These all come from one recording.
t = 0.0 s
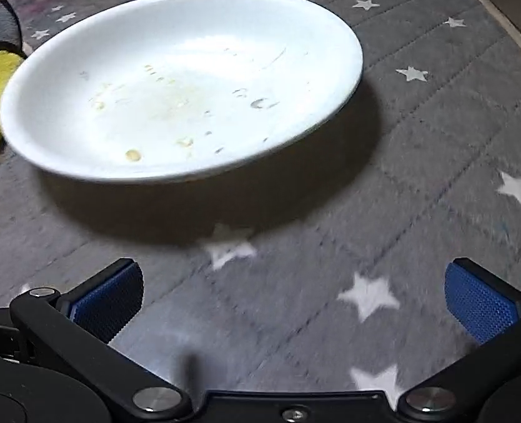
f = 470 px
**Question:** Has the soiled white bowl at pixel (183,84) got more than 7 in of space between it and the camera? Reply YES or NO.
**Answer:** YES

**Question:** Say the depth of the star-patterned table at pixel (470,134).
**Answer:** 10.3 in

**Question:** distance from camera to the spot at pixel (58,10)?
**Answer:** 18.2 in

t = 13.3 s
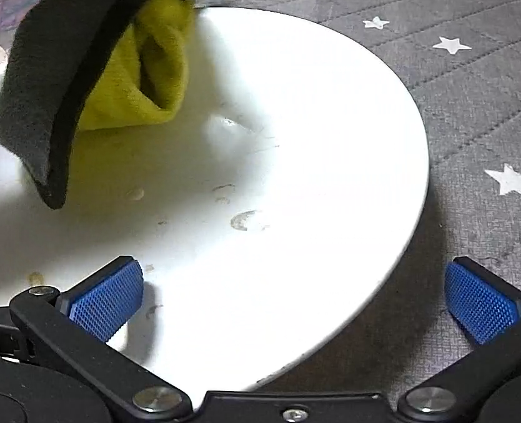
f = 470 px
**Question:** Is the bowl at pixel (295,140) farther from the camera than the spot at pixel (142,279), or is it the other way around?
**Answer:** the bowl at pixel (295,140)

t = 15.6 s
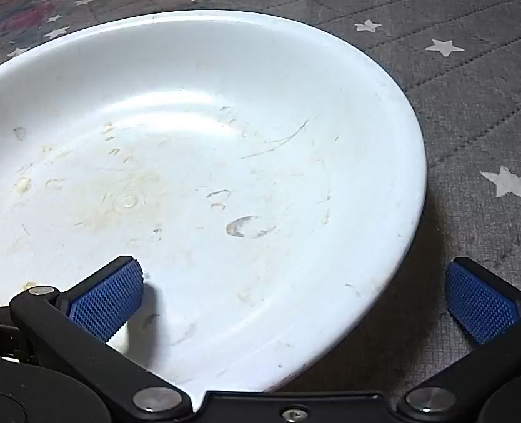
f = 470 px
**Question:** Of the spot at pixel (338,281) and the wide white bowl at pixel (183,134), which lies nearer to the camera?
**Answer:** the spot at pixel (338,281)

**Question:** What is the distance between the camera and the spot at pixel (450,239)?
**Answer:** 6.6 in

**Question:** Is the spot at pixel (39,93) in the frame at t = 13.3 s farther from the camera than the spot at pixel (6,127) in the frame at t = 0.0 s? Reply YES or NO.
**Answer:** NO

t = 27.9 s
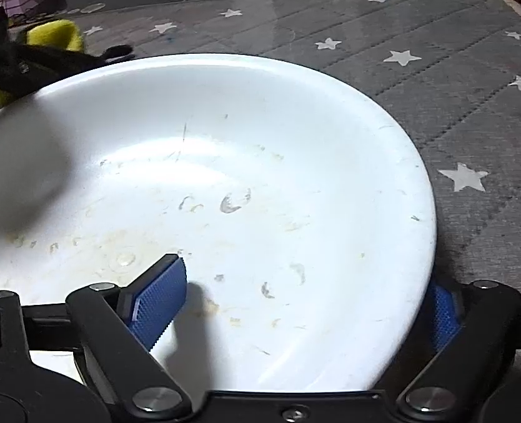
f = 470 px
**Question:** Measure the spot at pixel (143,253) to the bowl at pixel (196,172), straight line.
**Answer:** 2.1 in

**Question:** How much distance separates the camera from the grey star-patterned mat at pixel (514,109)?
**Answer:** 9.3 in

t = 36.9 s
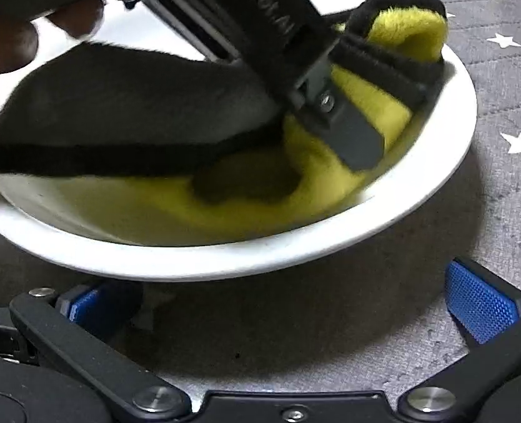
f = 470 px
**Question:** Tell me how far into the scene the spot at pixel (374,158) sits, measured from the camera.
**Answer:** 6.4 in

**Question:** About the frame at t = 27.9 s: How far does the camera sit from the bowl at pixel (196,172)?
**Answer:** 8.7 in

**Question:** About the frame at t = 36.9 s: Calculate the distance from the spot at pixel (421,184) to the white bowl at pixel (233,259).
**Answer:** 2.5 in

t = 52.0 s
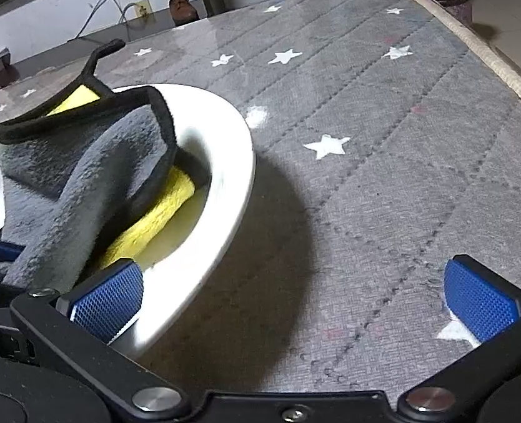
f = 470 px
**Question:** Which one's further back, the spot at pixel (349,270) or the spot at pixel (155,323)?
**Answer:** the spot at pixel (349,270)

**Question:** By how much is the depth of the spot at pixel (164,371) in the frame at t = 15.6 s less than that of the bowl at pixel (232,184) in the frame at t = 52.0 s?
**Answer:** 1.4 in

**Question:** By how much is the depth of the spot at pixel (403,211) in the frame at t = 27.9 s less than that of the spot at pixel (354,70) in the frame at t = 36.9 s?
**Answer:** 1.0 in

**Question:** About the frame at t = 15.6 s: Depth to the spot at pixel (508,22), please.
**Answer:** 12.1 in

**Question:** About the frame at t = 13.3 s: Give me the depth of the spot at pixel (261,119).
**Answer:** 8.6 in

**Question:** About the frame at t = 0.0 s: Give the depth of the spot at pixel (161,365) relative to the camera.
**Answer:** 7.0 in

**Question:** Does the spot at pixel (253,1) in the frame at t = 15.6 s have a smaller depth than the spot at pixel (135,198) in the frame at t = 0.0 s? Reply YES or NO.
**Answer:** NO

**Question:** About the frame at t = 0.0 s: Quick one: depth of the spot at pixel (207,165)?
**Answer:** 7.7 in

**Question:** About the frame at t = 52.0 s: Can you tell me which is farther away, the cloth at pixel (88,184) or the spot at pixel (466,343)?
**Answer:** the cloth at pixel (88,184)

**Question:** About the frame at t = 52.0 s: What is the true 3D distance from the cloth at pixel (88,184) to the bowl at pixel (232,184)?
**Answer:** 2.3 in

